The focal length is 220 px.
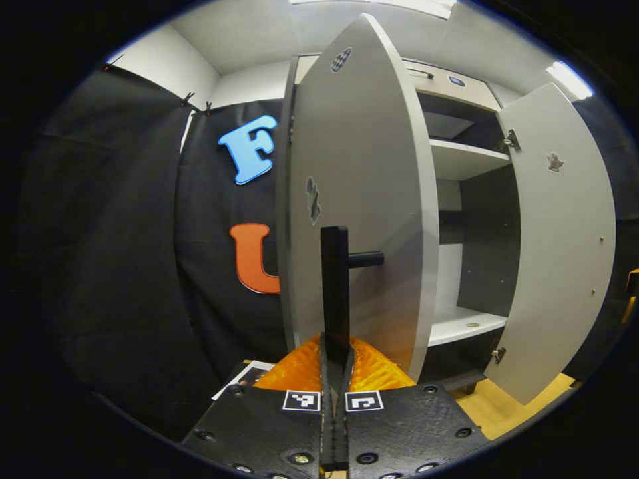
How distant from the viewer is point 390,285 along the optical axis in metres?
0.130

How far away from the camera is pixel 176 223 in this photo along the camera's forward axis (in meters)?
0.746

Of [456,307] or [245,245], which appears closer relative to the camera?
[456,307]

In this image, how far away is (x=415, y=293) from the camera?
0.363ft

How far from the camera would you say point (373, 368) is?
3.57 inches

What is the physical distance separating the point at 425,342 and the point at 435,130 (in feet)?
2.131

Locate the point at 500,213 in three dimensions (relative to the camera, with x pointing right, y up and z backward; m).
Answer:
(0.413, 0.071, -0.357)

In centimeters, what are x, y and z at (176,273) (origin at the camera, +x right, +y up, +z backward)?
(-59.1, -15.1, -72.4)

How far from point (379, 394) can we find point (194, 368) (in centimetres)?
102.9

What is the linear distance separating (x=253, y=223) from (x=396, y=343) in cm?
73.0

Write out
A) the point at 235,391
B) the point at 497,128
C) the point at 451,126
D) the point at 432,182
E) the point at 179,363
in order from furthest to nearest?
the point at 179,363, the point at 451,126, the point at 497,128, the point at 432,182, the point at 235,391

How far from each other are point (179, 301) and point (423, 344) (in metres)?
0.909

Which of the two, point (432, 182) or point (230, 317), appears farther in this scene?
point (230, 317)

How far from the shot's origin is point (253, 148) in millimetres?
766

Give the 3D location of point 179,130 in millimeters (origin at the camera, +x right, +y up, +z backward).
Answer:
(-644, 555, -679)

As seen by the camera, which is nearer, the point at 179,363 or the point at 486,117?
the point at 486,117

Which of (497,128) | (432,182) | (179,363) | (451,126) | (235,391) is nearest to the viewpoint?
(235,391)

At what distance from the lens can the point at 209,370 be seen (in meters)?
0.726

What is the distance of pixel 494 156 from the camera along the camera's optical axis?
279 mm

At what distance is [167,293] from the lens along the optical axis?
2.166 feet

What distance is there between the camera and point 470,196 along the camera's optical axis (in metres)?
0.479

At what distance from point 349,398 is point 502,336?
19.87 inches

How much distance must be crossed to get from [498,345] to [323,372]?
51.3cm
